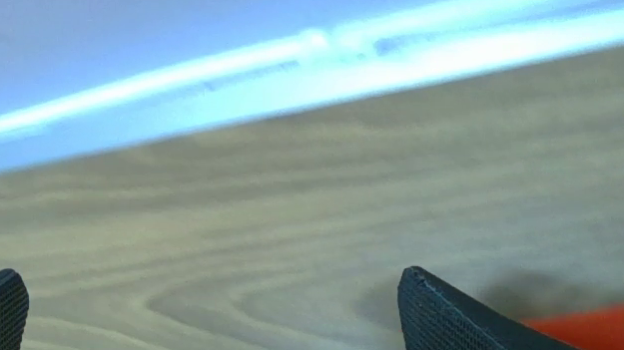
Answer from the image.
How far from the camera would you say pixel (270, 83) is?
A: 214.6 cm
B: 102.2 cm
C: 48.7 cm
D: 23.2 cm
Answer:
D
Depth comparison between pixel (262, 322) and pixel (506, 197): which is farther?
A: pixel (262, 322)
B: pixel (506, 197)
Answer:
A
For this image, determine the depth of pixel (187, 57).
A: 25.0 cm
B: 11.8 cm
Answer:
A
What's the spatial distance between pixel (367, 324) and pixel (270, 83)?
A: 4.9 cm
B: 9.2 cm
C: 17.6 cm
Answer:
B
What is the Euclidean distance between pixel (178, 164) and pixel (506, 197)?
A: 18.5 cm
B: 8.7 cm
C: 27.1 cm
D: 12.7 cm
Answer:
D
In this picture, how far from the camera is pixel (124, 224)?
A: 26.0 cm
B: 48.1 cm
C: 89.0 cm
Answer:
A
